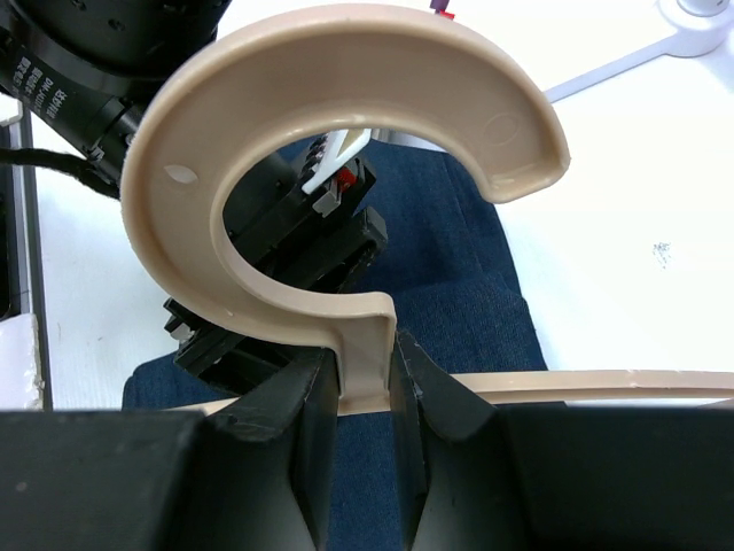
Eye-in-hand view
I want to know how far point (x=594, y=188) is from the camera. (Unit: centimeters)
32.3
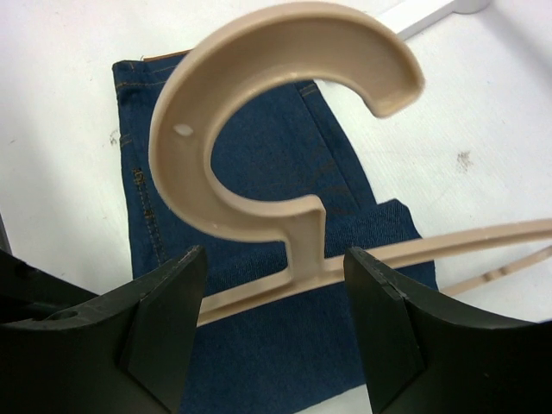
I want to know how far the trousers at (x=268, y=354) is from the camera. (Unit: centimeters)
27.5
